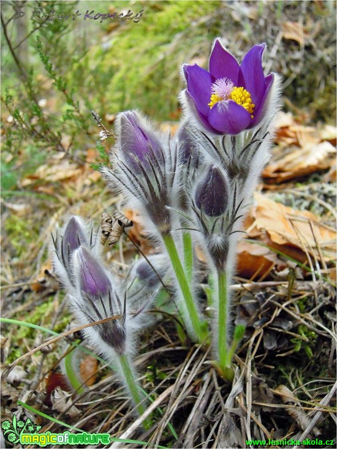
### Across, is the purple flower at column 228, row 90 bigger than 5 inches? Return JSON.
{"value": false}

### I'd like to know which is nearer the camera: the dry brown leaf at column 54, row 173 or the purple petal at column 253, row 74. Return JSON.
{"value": "purple petal"}

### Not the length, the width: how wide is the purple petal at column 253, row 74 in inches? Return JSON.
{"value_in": 0.5}

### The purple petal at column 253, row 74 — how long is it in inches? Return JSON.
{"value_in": 1.3}

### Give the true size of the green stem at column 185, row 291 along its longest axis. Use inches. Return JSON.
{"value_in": 2.7}

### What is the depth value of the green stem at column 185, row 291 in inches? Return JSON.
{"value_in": 14.8}

